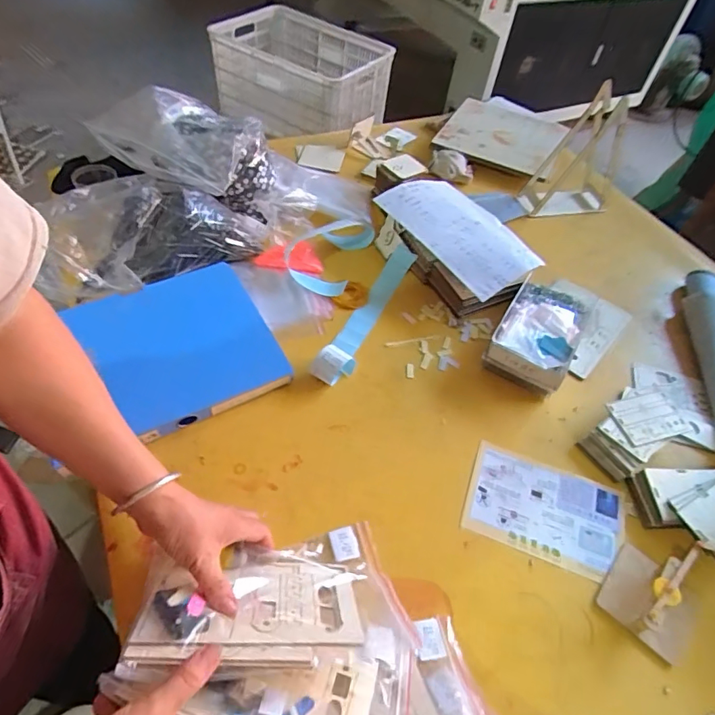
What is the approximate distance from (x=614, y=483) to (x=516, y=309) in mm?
295

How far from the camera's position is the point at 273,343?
2.393 ft

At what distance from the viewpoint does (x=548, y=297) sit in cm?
84.3

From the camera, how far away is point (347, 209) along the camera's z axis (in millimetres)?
989

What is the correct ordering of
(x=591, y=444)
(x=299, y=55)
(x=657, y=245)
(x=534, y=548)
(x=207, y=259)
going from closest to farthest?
1. (x=534, y=548)
2. (x=591, y=444)
3. (x=207, y=259)
4. (x=657, y=245)
5. (x=299, y=55)

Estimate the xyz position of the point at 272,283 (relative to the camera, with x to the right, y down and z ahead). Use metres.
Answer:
(-0.155, -0.134, 0.876)

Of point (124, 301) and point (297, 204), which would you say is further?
point (297, 204)

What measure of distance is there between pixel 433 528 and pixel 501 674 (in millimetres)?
170

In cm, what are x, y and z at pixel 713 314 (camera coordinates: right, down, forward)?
(62.7, -7.6, 85.1)

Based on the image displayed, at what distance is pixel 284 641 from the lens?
1.437ft

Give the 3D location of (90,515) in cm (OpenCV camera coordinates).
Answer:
(-69.2, 40.8, 125.0)

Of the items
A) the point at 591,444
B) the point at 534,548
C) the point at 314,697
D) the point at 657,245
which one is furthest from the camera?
the point at 657,245

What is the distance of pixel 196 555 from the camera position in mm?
462

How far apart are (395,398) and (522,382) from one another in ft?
0.681

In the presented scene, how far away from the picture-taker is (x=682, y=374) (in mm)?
835

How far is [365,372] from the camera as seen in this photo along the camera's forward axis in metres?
0.778

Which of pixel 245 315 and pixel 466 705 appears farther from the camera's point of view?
pixel 245 315

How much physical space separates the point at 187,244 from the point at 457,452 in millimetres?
561

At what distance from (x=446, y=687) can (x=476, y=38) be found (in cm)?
220.8

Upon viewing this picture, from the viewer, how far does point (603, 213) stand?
3.463 feet

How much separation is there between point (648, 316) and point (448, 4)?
59.44 inches

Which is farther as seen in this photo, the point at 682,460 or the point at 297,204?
the point at 297,204

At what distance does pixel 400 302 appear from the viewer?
2.846 ft
